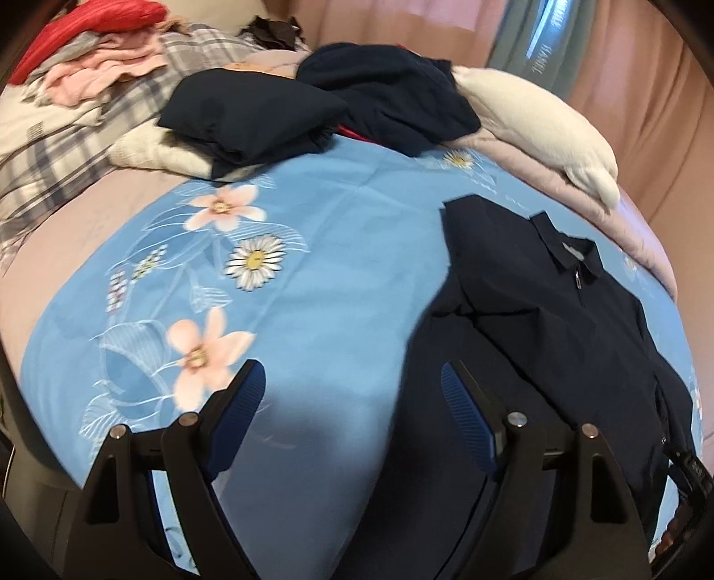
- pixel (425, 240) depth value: 32.3 cm.
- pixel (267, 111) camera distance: 29.5 cm.
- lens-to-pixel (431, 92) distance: 40.7 cm.
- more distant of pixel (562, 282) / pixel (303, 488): Pixel (562, 282).
